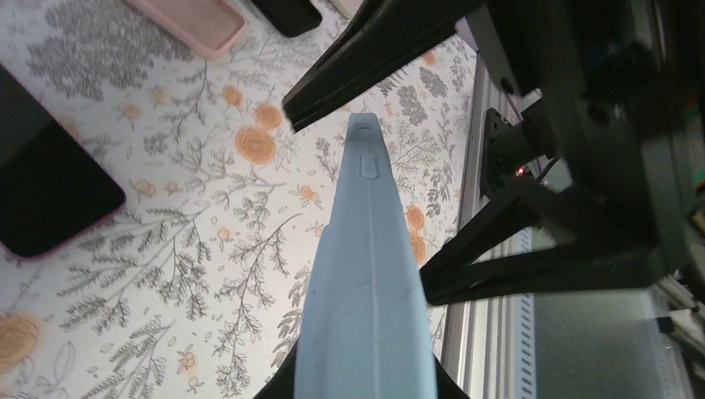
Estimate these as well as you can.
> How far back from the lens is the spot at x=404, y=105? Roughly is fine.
51 cm.
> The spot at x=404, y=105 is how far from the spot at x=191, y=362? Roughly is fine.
40 cm.
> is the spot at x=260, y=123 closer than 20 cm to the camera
No.
